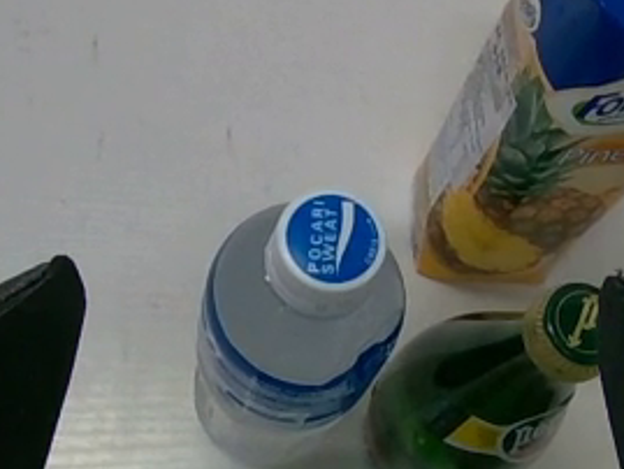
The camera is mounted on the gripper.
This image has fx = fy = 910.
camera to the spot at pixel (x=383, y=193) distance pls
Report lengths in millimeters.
473
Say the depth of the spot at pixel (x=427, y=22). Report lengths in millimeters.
516
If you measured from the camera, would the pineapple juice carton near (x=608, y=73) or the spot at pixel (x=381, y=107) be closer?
pineapple juice carton near (x=608, y=73)
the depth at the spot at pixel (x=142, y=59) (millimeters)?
481
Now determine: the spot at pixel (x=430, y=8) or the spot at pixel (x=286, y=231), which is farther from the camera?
spot at pixel (x=430, y=8)
